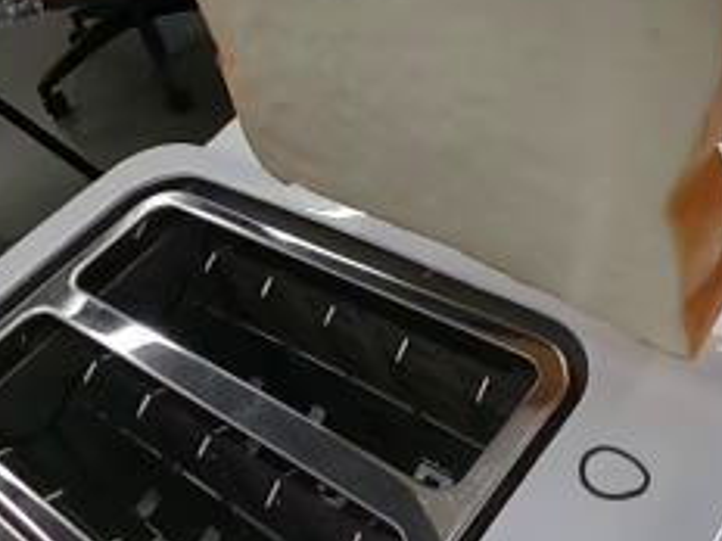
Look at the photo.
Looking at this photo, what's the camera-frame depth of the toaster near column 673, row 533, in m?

0.171 metres

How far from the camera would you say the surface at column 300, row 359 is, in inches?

10.9 inches

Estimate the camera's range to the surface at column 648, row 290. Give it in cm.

18.1 centimetres

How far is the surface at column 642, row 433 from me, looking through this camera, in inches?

7.3 inches

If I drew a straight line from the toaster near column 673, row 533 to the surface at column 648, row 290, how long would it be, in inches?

1.7 inches

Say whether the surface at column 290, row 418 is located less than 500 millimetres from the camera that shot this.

Yes

